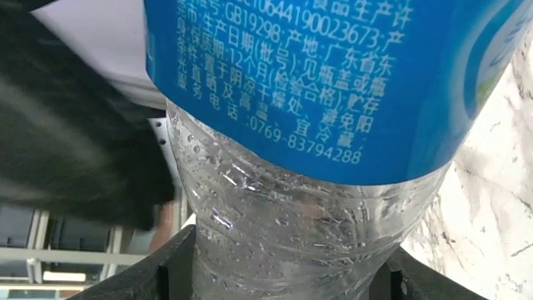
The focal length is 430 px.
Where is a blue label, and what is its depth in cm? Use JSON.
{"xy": [331, 43], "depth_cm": 6.5}
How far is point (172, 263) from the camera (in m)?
0.11
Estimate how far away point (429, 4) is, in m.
0.06
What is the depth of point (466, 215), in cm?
30.2
